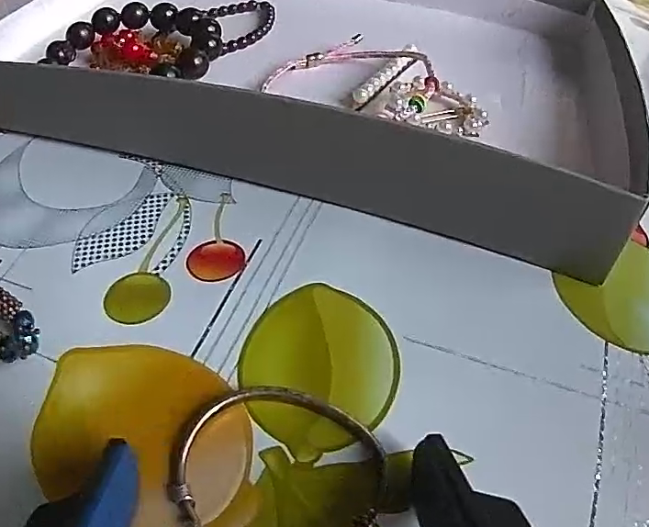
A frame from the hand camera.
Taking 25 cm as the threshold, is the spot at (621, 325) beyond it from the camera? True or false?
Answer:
False.
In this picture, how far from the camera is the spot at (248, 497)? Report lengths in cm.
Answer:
About 11.9 cm.
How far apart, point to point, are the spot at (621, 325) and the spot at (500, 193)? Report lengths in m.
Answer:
About 0.057 m.
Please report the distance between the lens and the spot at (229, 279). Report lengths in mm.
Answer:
About 163 mm.
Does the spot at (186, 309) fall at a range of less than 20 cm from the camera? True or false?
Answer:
True.
